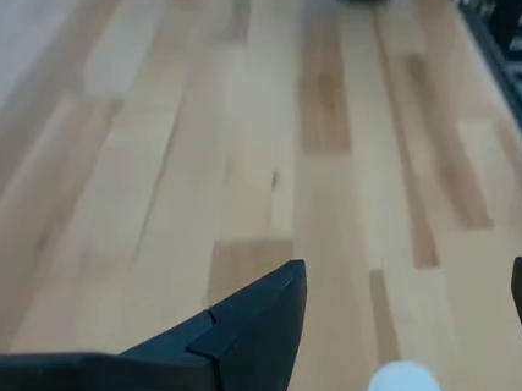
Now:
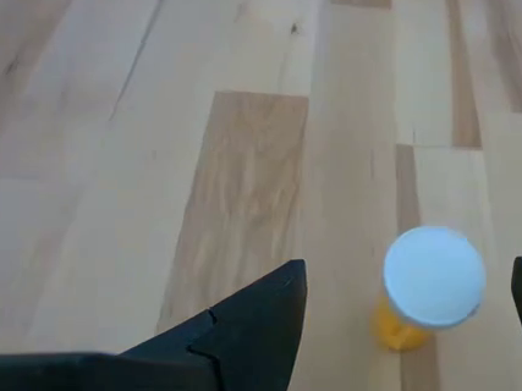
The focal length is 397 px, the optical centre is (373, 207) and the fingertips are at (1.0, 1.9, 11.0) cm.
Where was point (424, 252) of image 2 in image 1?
[398, 384]
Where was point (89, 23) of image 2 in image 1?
[104, 195]
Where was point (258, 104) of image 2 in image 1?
[250, 250]
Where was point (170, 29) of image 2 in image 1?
[171, 194]
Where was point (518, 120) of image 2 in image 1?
[466, 235]
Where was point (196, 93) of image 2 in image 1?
[197, 246]
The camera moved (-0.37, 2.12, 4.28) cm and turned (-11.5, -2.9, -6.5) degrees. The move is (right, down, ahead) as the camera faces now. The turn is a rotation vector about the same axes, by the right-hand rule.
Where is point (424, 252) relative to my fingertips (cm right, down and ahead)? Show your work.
In image 1: (398, 384)
Lens distortion: small
Corrected for the turn = (398, 384) rotated by (11.5, 2.9, 6.5) degrees = (401, 298)
Disparity in y = 298 - 252 = 46 px
Pixels from centre = 298 - 207 = 91 px
Depth = (focal length * move down - pixels from centre * move ahead) / disparity = (397 * 2.12 - 91 * 4.28) / 46 = (841.64 - 389.48) / 46 = 452.16 / 46 = 9.8 cm
Right of the camera = (x - centre x) * depth / focal length = (424 - 373) * 9.8 / 397 = 1.3 cm
Down from the camera = (y - centre y) * depth / focal length = (252 - 207) * 9.8 / 397 = 1.1 cm
Offset = (right, down, depth) - fingertips = (1.3, 1.1, 9.8) - (1.0, 1.9, 11.0) = (0.3, -0.8, -1.2) cm
Is that point where the fingertips would close? maybe
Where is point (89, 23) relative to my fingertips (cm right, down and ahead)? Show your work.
In image 1: (104, 195)
Lens distortion: small
Corrected for the turn = (104, 195) rotated by (11.5, 2.9, 6.5) degrees = (131, 86)
Disparity in y = 86 - 23 = 63 px
Pixels from centre = 86 - 207 = -121 px
Depth = (focal length * move down - pixels from centre * move ahead) / disparity = (397 * 2.12 - (-121) * 4.28) / 63 = (841.64 - (-517.88)) / 63 = 1359.52 / 63 = 21.6 cm
Right of the camera ~ -15.6 cm
Down from the camera ~ -10.2 cm
Offset = (right, down, depth) - fingertips = (-15.6, -10.2, 21.6) - (1.0, 1.9, 11.0) = (-16.6, -12.1, 10.6) cm
Is that point where the fingertips would close? no
